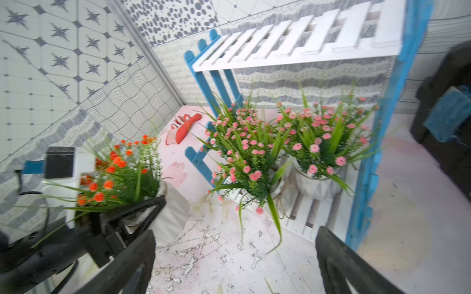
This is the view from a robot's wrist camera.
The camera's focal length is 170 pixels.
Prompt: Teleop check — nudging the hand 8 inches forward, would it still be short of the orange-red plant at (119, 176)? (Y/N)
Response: N

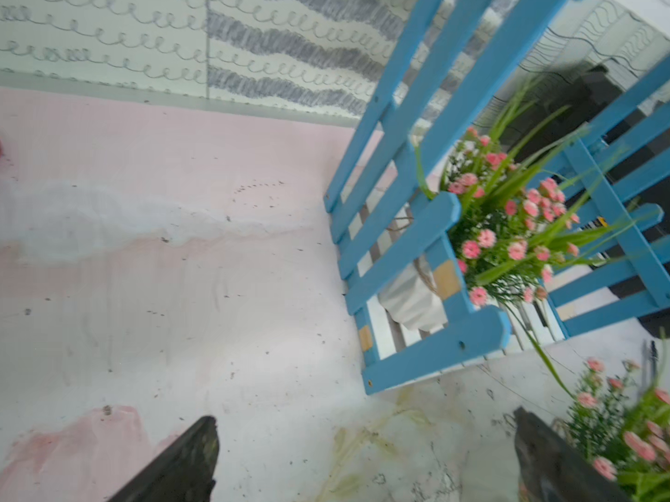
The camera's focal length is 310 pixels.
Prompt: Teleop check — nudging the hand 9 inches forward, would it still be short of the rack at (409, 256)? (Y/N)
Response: N

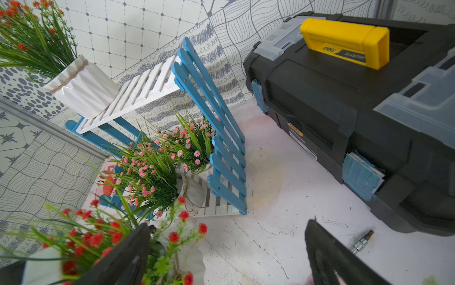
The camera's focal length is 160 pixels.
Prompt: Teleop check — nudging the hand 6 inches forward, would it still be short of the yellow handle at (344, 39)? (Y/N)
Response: Y

